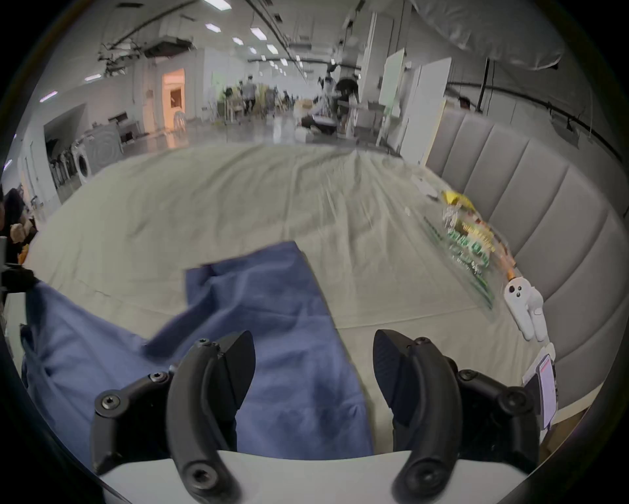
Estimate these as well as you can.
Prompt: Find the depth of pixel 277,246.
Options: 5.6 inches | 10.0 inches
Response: 10.0 inches

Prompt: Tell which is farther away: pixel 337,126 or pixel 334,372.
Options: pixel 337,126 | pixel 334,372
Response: pixel 337,126

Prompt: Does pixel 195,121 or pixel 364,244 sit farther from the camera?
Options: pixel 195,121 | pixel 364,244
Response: pixel 195,121

